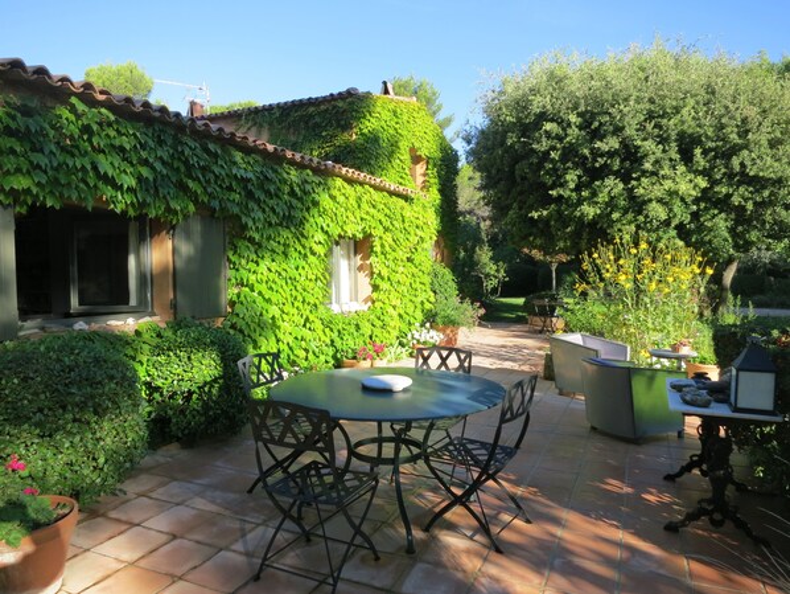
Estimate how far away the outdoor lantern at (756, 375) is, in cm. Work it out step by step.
Opposite edges: (754, 337), (750, 413)
Actual size ≈ 41.5 cm
Apparent size = √((754 - 750)² + (413 - 337)²) = 76 px
Focal length ≈ 540 px
Distance = focal length × actual size / apparent size = 540 × 41.5 / 76 = 294.9 cm
